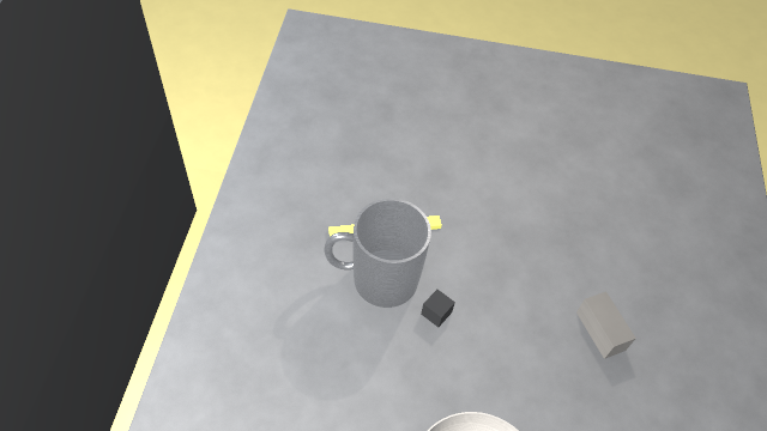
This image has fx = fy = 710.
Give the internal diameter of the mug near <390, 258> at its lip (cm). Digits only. 8.4
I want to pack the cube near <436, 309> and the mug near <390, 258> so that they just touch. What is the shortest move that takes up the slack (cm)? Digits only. 2.2
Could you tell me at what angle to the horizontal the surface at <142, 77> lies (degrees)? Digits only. 90
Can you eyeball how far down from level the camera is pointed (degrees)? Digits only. 55
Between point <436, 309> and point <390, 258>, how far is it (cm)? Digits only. 10.2
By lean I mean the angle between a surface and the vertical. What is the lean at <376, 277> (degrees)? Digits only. 1
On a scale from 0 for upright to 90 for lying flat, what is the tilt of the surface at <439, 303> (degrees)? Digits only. 90
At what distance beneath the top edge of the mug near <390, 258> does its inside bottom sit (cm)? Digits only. 10.8
